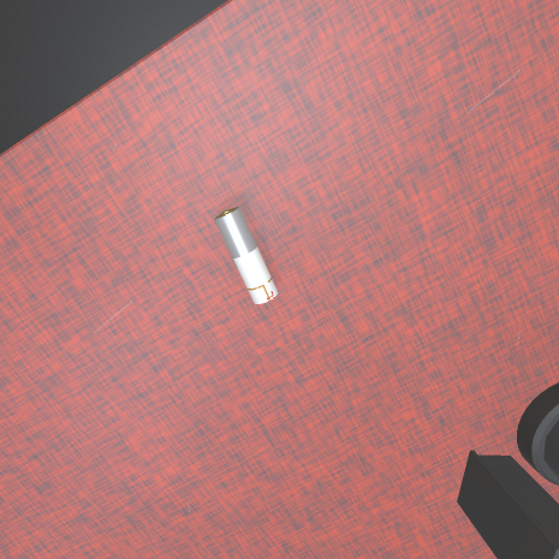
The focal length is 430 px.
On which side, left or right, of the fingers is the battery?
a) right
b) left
a
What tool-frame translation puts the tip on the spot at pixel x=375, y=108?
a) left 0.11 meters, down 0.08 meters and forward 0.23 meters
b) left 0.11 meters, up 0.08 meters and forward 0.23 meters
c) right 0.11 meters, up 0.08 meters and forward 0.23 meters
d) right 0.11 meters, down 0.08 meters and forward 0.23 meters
c
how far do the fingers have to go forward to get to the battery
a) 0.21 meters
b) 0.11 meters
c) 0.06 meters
a
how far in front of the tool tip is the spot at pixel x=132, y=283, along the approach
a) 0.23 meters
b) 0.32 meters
a
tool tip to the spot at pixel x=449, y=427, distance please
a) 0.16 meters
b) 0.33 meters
b
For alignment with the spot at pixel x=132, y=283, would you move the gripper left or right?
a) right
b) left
b
